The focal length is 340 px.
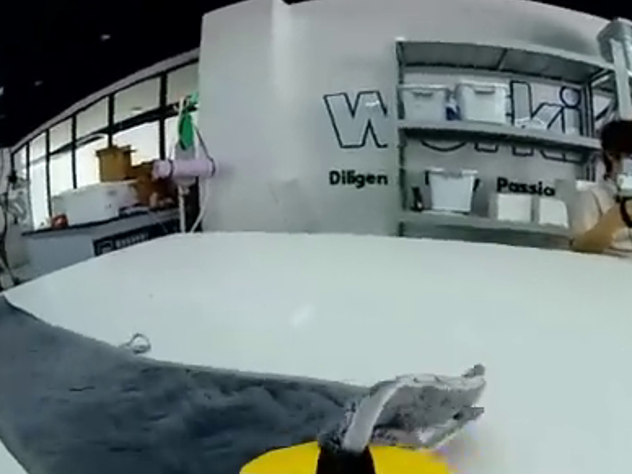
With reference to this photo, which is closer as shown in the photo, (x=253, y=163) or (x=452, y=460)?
(x=452, y=460)

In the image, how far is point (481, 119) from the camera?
6.228 ft

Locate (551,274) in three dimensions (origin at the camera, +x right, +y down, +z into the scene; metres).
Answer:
(0.463, 0.062, 0.560)

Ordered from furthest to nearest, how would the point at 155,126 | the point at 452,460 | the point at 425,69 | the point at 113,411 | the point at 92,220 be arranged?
the point at 155,126 → the point at 425,69 → the point at 92,220 → the point at 113,411 → the point at 452,460

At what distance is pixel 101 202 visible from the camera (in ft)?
6.650

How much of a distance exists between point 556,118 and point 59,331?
341.4cm

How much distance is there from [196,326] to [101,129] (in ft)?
16.796

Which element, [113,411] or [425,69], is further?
[425,69]

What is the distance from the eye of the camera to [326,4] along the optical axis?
8.925 ft

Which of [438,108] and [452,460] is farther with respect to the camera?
[438,108]

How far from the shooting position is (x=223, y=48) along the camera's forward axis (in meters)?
2.832

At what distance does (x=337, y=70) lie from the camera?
2807 mm

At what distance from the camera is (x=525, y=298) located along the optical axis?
0.438 metres

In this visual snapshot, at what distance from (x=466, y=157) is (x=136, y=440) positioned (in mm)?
2943

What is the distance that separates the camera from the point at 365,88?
9.126 ft

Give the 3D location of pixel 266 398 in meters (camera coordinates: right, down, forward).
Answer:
(-0.040, 0.121, 0.237)

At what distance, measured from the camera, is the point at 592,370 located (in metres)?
0.233

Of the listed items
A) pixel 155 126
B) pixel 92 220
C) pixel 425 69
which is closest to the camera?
pixel 92 220

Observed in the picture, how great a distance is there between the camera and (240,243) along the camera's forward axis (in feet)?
3.105

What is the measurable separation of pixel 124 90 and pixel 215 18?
80.39 inches

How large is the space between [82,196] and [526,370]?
2.546 meters

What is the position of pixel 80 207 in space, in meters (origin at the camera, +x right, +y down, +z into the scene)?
(-1.650, -0.258, 1.992)

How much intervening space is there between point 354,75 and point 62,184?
471.7 cm
